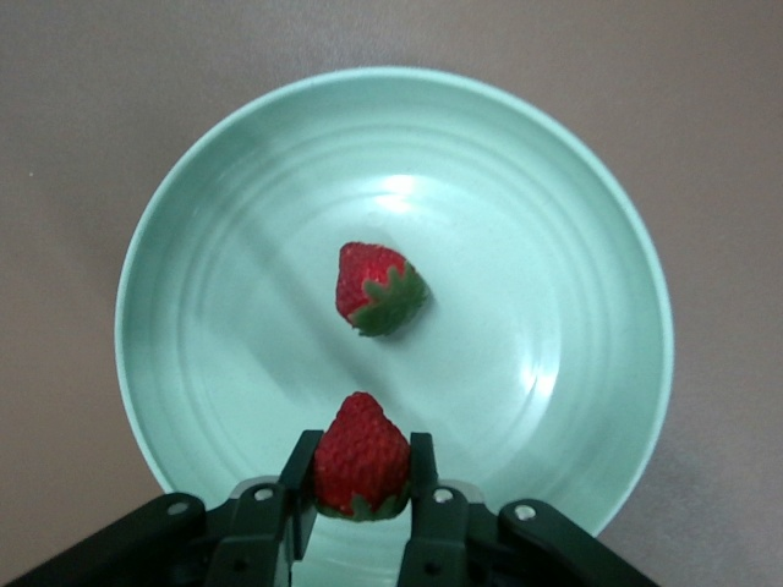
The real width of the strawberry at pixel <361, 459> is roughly 28 mm.
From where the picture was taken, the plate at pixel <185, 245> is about 178 mm away.
